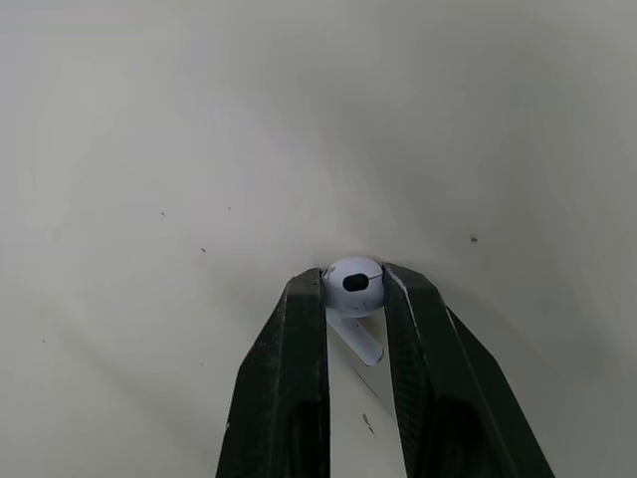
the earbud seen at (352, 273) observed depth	0.092 meters
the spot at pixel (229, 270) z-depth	0.109 meters
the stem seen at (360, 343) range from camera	0.102 meters
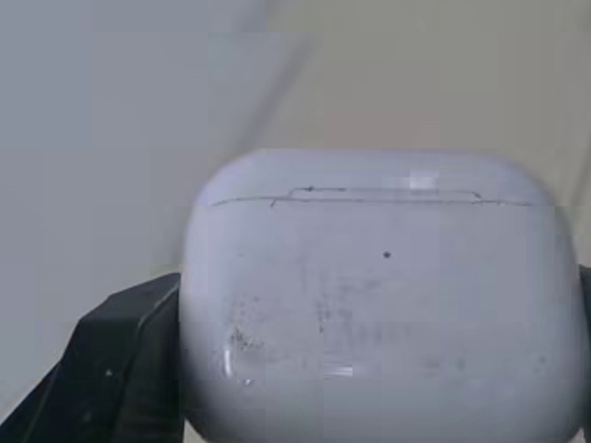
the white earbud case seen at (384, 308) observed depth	0.080 meters
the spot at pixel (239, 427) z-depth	0.078 meters
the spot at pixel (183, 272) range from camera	0.087 meters
